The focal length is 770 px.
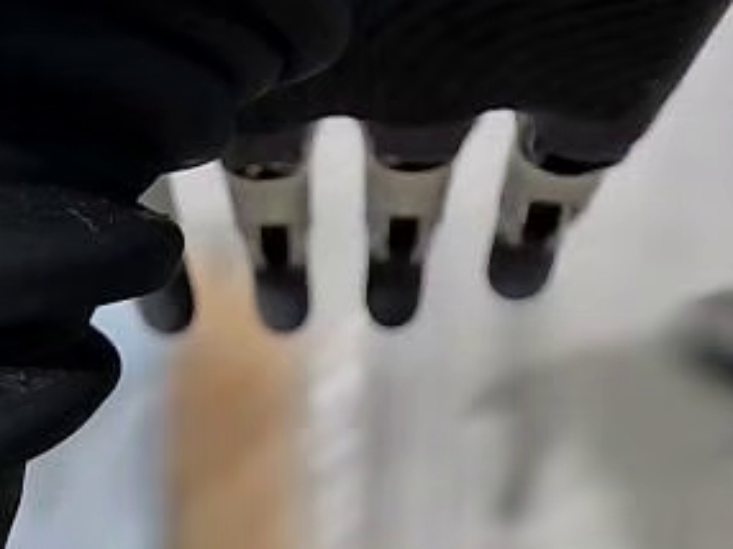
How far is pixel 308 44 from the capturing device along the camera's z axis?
80mm

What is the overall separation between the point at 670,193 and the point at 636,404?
0.147 m

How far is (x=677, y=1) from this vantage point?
0.098 meters

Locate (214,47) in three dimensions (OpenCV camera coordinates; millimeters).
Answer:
(-13, -19, 72)

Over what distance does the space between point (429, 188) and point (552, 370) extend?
46.0 centimetres

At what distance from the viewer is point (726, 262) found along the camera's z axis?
56.7 cm

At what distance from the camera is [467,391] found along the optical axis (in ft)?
1.996

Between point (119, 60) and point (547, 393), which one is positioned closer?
point (119, 60)

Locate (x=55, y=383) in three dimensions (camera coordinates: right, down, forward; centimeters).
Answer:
(-2.8, 1.0, 6.8)

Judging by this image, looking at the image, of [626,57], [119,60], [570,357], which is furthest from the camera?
[570,357]

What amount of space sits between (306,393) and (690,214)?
12.27 inches

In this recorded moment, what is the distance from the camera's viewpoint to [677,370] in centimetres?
56.5

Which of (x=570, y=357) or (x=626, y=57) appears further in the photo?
(x=570, y=357)

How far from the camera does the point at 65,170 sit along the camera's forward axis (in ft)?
0.212

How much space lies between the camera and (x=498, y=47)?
3.94 inches

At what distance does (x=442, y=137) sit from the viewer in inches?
5.20

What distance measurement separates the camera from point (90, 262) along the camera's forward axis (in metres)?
0.066

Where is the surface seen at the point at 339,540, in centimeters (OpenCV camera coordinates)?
(-2.1, 21.9, 62.1)

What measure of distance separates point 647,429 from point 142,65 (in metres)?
0.560

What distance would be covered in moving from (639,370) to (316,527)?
0.913 ft

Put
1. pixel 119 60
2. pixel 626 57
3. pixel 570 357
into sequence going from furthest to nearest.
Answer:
pixel 570 357, pixel 626 57, pixel 119 60

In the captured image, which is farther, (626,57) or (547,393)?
(547,393)

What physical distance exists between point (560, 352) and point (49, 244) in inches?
21.98
